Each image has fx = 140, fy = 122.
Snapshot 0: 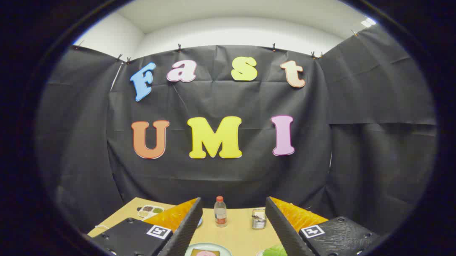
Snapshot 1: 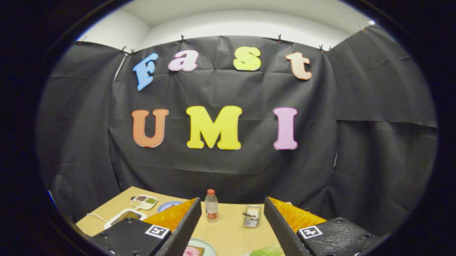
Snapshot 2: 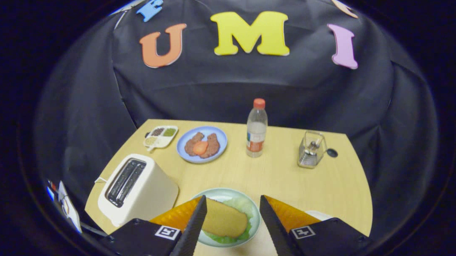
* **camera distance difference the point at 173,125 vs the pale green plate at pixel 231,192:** 362 mm
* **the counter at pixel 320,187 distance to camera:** 314 mm
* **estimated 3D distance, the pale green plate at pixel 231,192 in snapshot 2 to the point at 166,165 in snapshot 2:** 276 mm
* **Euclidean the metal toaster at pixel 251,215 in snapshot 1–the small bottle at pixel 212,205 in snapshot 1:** 193 mm
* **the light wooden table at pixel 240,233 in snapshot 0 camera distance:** 454 mm
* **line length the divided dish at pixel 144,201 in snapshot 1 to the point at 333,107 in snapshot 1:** 1465 mm
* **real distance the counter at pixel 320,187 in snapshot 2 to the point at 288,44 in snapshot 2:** 686 mm
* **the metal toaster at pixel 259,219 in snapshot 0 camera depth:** 506 mm
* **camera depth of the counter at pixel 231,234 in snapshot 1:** 419 mm
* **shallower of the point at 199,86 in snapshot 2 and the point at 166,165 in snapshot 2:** the point at 166,165 in snapshot 2
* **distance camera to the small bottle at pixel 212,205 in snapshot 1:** 500 mm
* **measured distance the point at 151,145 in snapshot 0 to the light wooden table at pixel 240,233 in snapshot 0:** 853 mm
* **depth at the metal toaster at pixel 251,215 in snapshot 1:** 481 mm
